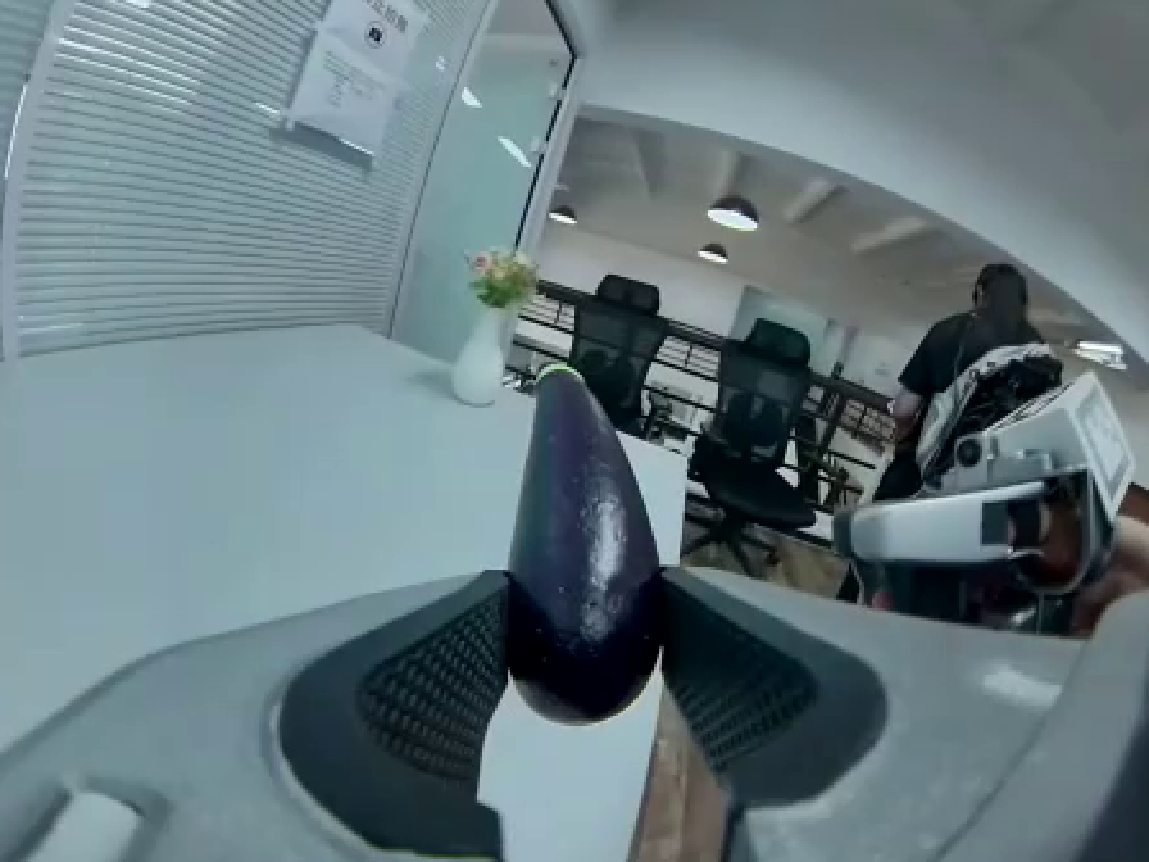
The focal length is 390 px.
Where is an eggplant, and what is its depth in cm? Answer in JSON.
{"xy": [583, 599], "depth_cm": 9.7}
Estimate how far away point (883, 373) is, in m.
3.574
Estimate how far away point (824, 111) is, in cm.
190.1
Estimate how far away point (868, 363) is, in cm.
359.9
